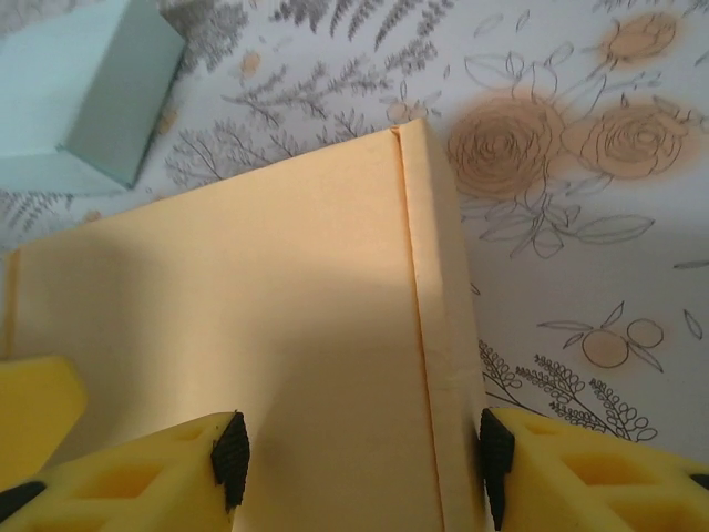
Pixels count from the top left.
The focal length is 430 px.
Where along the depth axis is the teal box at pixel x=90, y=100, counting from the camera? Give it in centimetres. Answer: Approx. 22.3 cm.
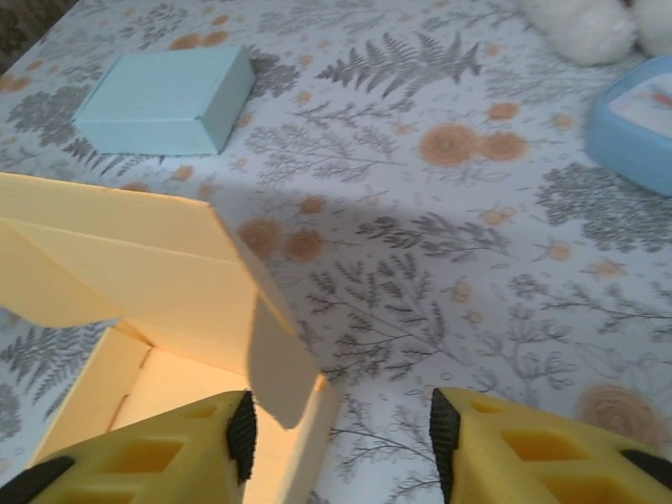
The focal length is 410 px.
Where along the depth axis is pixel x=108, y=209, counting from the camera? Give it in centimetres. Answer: Approx. 13.4 cm.
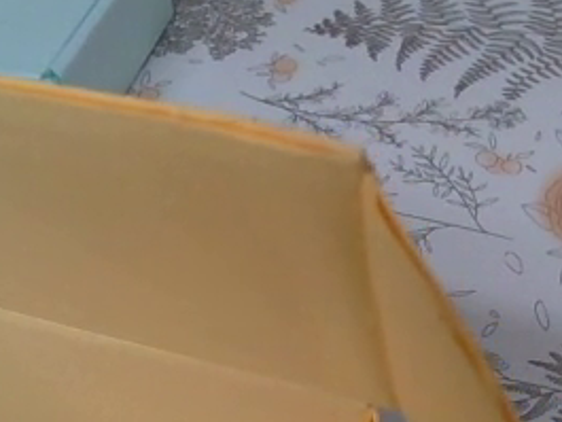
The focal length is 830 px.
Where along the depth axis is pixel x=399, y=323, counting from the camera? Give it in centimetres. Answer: Approx. 6.3 cm.
